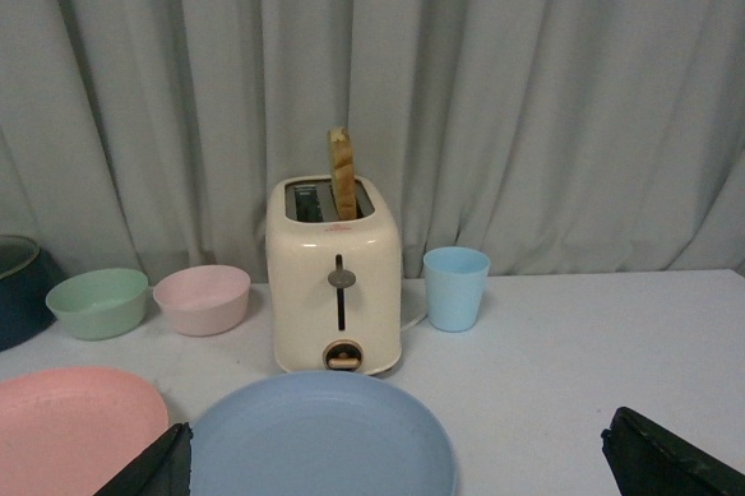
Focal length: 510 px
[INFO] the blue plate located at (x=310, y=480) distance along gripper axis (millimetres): 216
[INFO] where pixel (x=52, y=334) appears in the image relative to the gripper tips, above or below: above
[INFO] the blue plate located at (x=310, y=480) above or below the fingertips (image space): below
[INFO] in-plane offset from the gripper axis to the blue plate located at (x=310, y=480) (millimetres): left: 31 and down: 259
